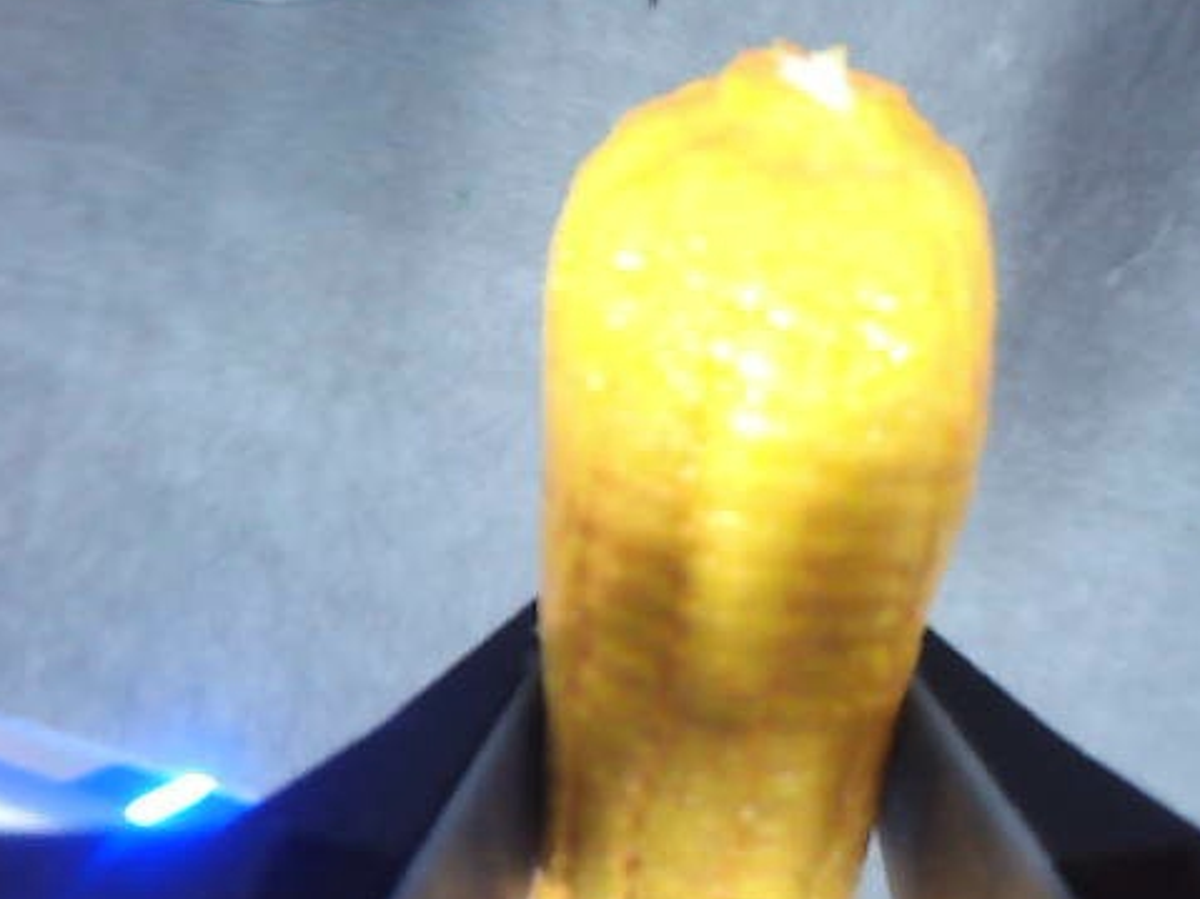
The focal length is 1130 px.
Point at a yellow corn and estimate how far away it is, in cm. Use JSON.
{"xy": [770, 291], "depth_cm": 8.7}
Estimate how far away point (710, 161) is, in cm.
9.1
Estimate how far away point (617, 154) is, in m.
0.10
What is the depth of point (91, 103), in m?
0.34
